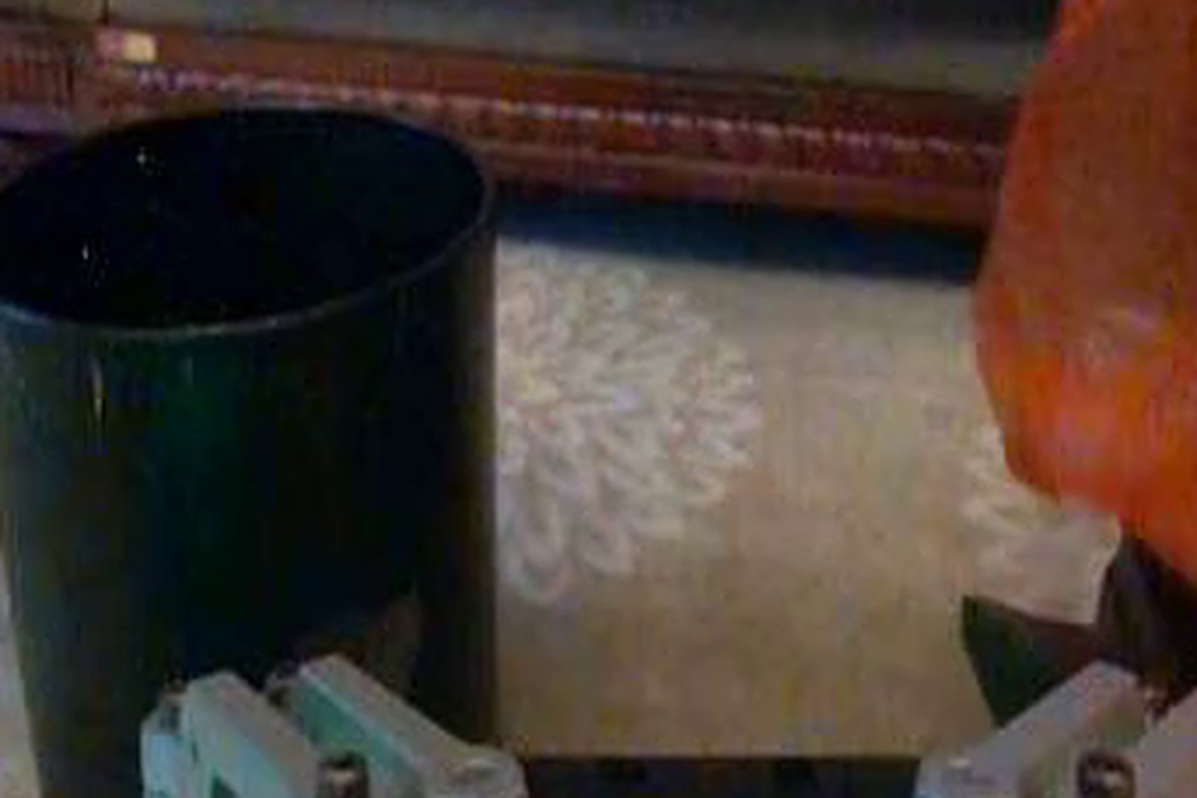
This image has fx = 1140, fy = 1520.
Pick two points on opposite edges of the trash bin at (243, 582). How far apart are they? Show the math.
True span ~ 19.2 cm
Edge pixels: (13, 614), (492, 548)
Span in pixels = sqrt((492 - 13)**2 + (614 - 548)**2) = 484 px
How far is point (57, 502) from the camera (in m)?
0.41
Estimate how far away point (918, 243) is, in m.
1.14
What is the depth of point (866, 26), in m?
0.97
